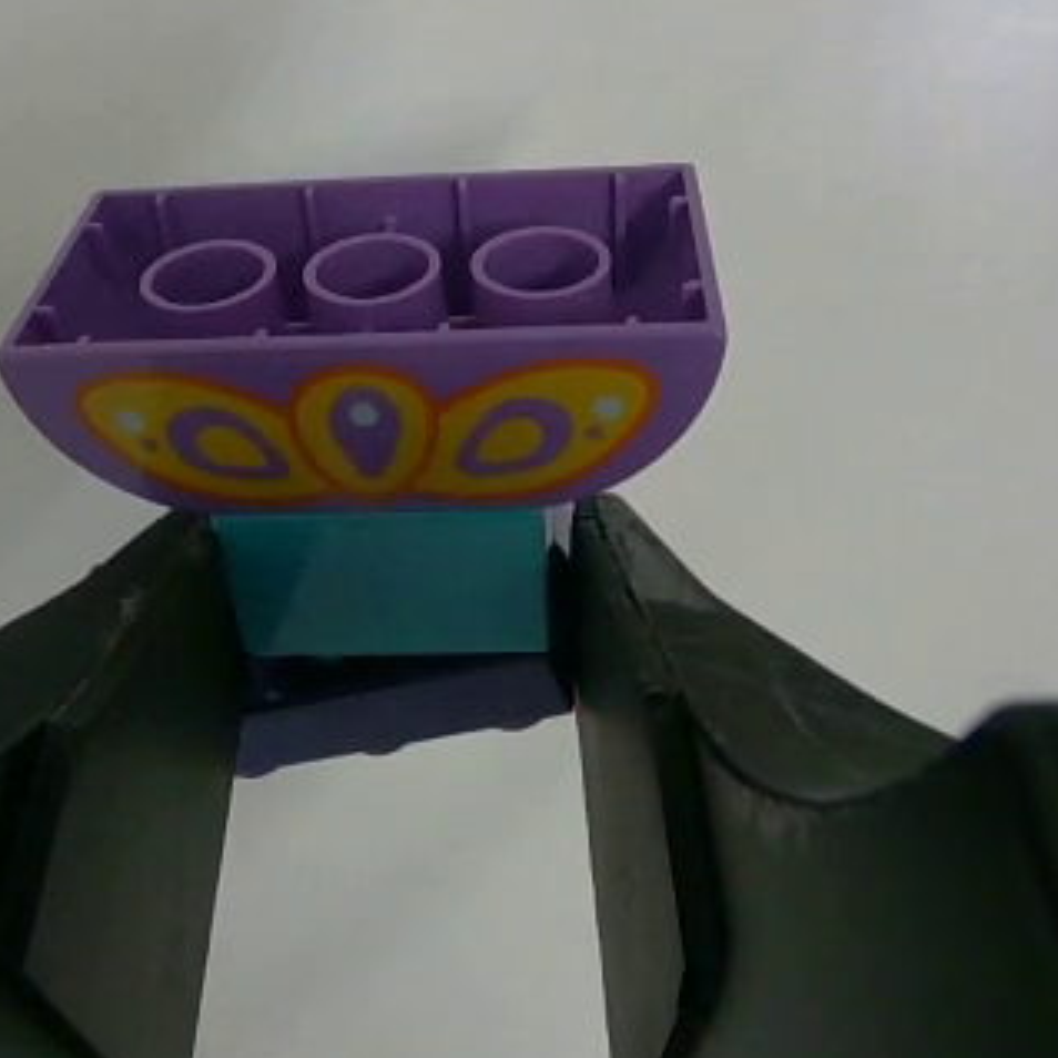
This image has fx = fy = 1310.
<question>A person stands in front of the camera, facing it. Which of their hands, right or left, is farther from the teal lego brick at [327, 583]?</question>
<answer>Left.</answer>
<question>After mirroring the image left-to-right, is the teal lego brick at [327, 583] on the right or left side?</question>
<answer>Right.</answer>
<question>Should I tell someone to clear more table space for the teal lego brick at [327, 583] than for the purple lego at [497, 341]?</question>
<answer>No.</answer>
